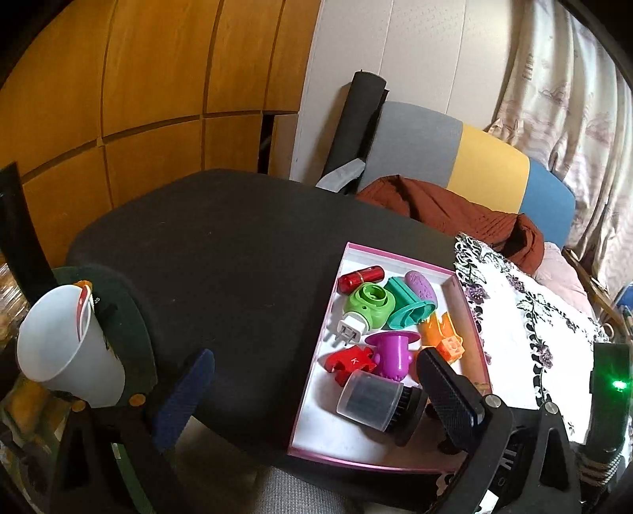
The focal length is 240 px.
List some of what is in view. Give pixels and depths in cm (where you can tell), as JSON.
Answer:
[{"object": "rust-brown garment", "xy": [455, 214], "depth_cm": 72.1}, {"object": "black table", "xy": [237, 245], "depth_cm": 35.5}, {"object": "teal mould", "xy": [408, 305], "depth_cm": 26.1}, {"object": "green glass stand", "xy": [131, 316]}, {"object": "purple cup", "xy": [392, 354], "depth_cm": 20.7}, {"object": "white cup", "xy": [67, 348]}]

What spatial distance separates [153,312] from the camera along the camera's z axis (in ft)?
0.77

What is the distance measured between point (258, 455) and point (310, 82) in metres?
1.54

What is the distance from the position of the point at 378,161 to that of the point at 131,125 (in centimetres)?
94.8

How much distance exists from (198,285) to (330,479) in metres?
0.26

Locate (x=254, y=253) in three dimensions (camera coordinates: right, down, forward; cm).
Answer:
(-8.6, -3.3, 34.6)

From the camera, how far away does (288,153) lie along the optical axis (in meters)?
1.29

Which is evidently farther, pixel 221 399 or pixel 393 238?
pixel 393 238

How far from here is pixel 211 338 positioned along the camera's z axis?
0.750ft

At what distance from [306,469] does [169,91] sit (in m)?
0.83

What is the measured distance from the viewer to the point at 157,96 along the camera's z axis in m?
0.41

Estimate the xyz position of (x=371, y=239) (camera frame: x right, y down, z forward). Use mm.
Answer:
(103, -67, 428)

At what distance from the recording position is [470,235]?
0.66 meters

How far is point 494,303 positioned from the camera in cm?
33.9

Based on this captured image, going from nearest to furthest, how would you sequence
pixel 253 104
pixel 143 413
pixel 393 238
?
pixel 143 413, pixel 393 238, pixel 253 104

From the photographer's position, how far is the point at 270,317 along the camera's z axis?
0.861 feet

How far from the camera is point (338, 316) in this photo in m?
0.27

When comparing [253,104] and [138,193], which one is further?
[253,104]
